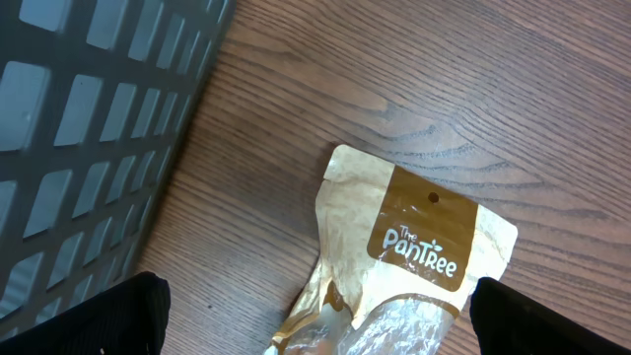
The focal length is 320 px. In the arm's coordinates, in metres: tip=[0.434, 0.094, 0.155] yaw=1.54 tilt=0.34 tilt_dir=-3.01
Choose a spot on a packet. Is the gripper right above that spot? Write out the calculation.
Packet: at (412, 241)
Where the gripper would land: (325, 206)
Error right in the image ≈ 0.058 m
Error up in the image ≈ -0.020 m
Image right, in the arm's axes = (cos(yaw), sin(yaw)) = (cos(1.54), sin(1.54)) = (0.031, 1.000)
Image up, in the arm's axes = (-sin(yaw), cos(yaw)) = (-1.000, 0.031)
Move = error right · image right + error up · image up = 0.058 · (0.031, 1.000) + (-0.020) · (-1.000, 0.031) = (0.022, 0.057) m
Target = tip + move = (0.434, 0.094) + (0.022, 0.057) = (0.456, 0.151) m
Length of the move = √(0.022² + 0.057²) = 0.061 m
Lined up (within 0.02 m)? 0.061 ≥ 0.02, so no
